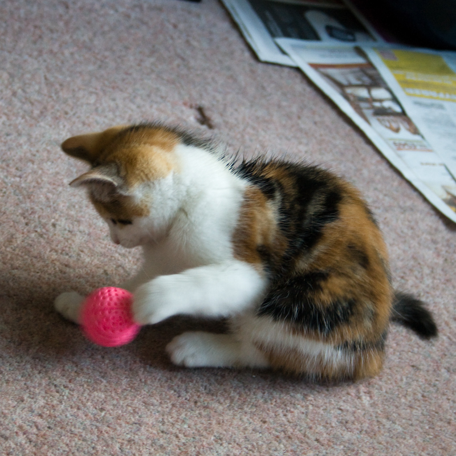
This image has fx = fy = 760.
1. How far into the scene is the textured pink ball @ (109, 317), counting from the camera? Tell me briefly.
Roughly 51.2 centimetres.
2. In this photo, does the calico cat @ (246, 255) lie less than 100 centimetres from the point the shot was taken from?
yes
3. Depth to the surface at (24, 283), please. Tell me briefly.
58.2 centimetres or so.
4. What depth would a depth sensor at the camera report for the surface at (325, 383)? Tell me briefly.
Depth: 57.3 centimetres.
